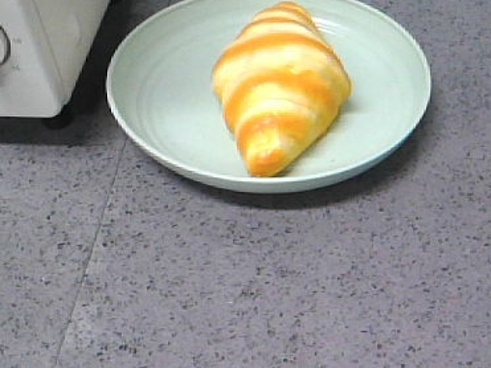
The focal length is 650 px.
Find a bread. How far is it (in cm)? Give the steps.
Pixel: (282, 86)
Edges: (240, 34), (312, 142)
Size in the image = √((312 - 240)² + (142 - 34)²) = 130 px
Physical size ≈ 7.9 cm
Depth = focal length · physical size / size in the image = 650 · 7.9 / 130 = 39.5 cm
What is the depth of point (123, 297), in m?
0.33
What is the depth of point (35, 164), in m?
0.38
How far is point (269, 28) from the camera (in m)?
0.39
